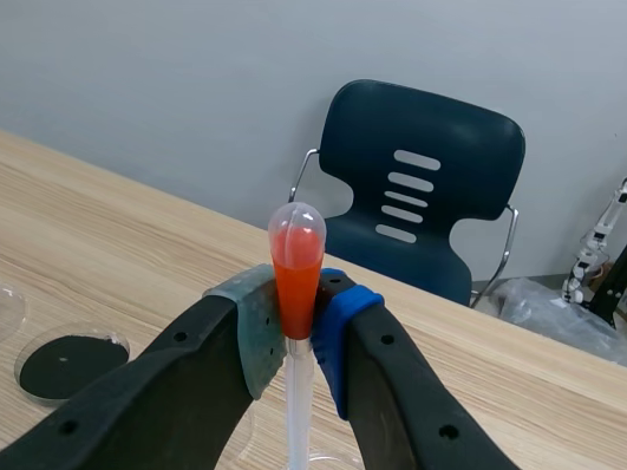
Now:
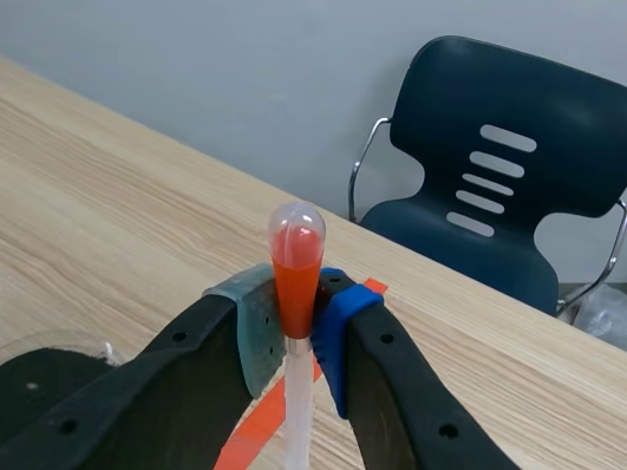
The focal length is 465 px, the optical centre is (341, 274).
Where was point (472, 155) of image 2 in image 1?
[390, 175]
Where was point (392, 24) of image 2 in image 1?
[314, 71]
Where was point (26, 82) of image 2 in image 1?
[10, 141]
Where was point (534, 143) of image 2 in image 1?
[438, 163]
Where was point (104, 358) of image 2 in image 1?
[109, 339]
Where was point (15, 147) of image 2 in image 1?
[14, 196]
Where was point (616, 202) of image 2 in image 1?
[506, 206]
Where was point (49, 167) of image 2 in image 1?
[43, 210]
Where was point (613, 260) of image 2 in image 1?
[506, 253]
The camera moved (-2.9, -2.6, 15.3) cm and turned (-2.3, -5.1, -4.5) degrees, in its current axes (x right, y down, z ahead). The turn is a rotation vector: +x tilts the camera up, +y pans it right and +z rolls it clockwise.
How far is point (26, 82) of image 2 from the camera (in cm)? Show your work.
Match in image 1: (10, 141)
Lens distortion: too large to triangulate
Depth by eye ≈ 55.3 cm
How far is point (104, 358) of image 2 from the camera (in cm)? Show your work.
Match in image 1: (109, 339)
Lens distortion: small
Corrected for the turn = (109, 339) rotated by (2.3, 5.1, 4.5) degrees = (156, 302)
Parallax in y = 302 - 358 = -56 px
Pixels from centre = 302 - 274 = 28 px
Depth = (focal length * move down - pixels from centre * move ahead) / parallax = (465 * (-2.6) - 28 * 15.3) / (-56) = (-1209 - 428.4) / (-56) = -1637.4 / (-56) = 29.2 cm
